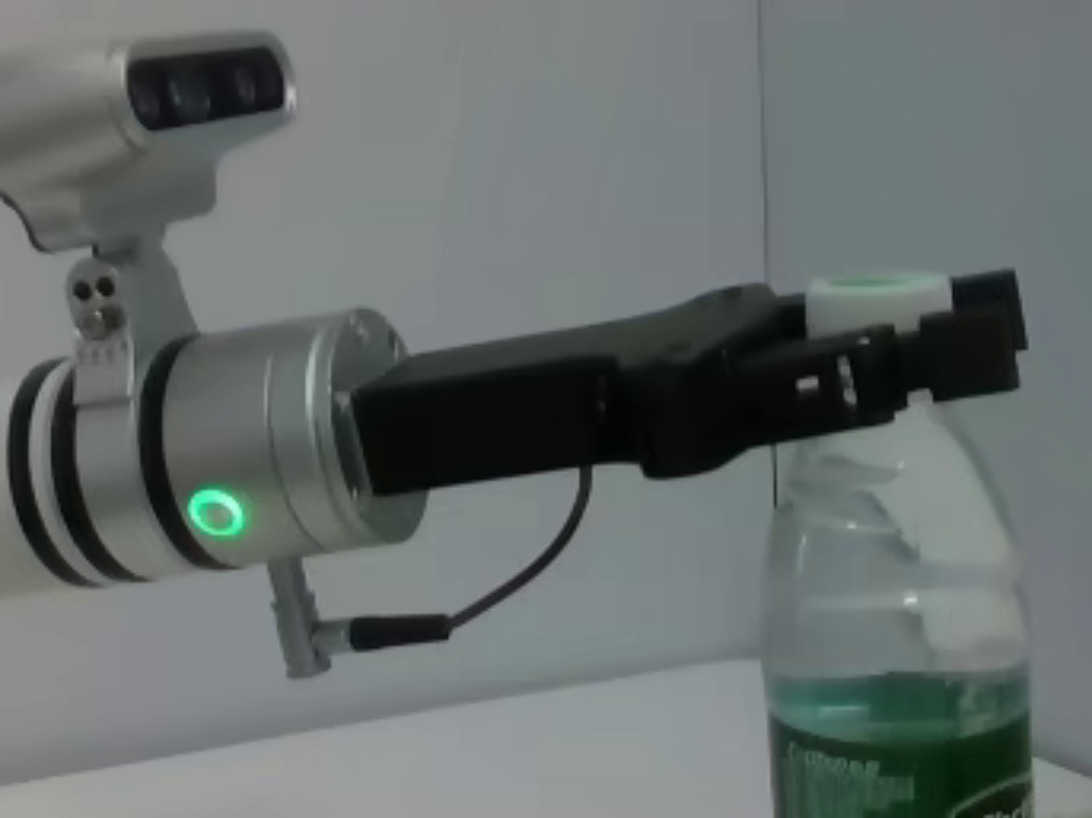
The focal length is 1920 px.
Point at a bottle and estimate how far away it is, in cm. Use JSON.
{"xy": [899, 638], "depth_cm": 42.1}
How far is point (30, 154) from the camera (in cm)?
45.1
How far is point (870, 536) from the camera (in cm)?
42.7
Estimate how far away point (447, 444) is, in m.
0.46
